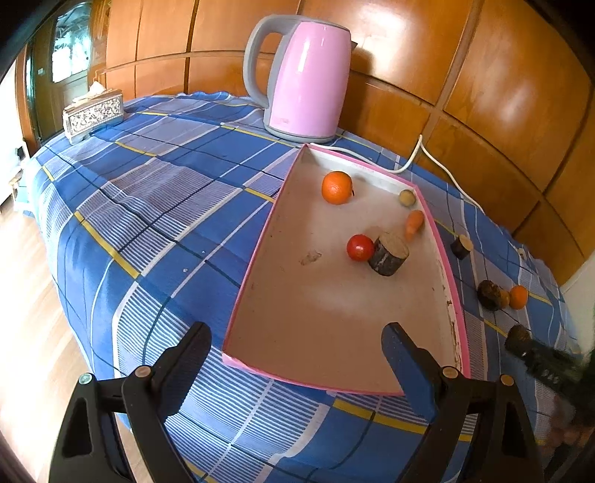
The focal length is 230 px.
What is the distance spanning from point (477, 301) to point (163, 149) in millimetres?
522

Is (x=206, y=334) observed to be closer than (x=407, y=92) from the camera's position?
Yes

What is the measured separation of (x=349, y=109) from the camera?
1.499ft

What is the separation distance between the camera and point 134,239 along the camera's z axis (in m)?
0.176

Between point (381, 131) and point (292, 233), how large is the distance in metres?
0.426

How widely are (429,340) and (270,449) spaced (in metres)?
0.160

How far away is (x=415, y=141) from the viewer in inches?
17.18

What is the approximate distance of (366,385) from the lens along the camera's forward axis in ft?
0.455

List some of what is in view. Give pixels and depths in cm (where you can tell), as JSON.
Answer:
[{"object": "pink-rimmed tray", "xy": [253, 253]}, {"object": "small carrot", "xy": [414, 223], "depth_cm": 25.9}, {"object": "pink kettle", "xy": [309, 78], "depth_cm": 28.6}, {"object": "red tomato", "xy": [360, 247], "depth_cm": 19.6}, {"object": "log slice", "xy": [389, 255], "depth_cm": 19.2}, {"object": "silver tissue box", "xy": [93, 115]}]

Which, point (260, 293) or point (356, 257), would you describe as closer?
point (260, 293)

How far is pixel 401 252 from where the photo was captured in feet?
0.642

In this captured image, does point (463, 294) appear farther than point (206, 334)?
Yes

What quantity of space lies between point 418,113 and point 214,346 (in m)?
0.574

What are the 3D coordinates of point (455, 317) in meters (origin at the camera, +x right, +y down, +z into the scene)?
(0.147, 0.054, 0.167)

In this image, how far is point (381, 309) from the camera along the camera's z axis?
0.183 metres

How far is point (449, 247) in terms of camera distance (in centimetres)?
28.7

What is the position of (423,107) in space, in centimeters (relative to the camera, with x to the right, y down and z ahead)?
(29.1, -34.3, 37.5)

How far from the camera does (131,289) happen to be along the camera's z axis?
0.149 metres
